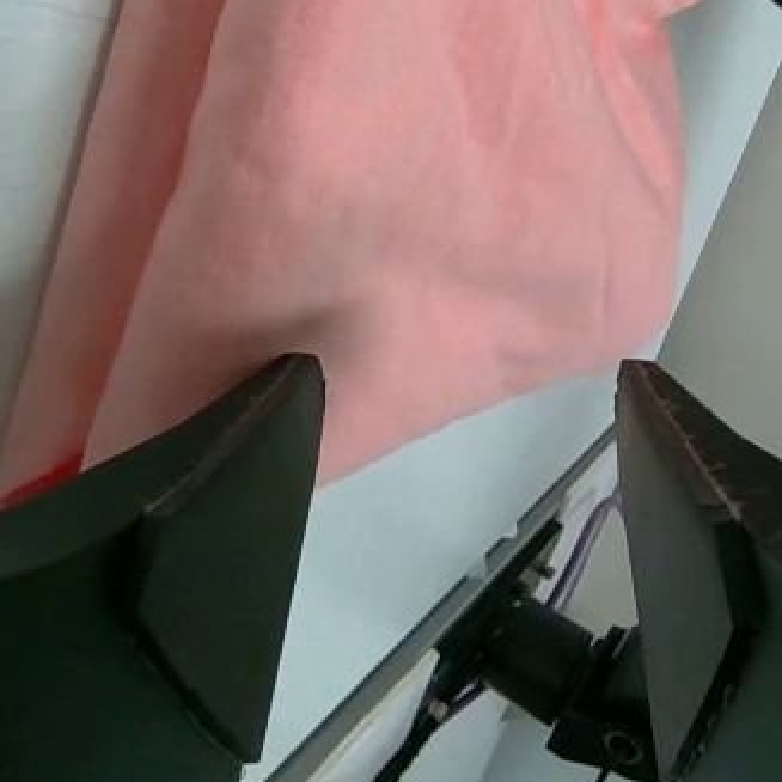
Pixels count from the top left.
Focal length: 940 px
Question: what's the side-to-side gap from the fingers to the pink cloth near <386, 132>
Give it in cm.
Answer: 1.3 centimetres left

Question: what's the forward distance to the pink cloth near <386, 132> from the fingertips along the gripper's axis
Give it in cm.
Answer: about 3.3 centimetres

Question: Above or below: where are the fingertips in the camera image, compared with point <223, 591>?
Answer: above

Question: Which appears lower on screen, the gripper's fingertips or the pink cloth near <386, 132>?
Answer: the gripper's fingertips

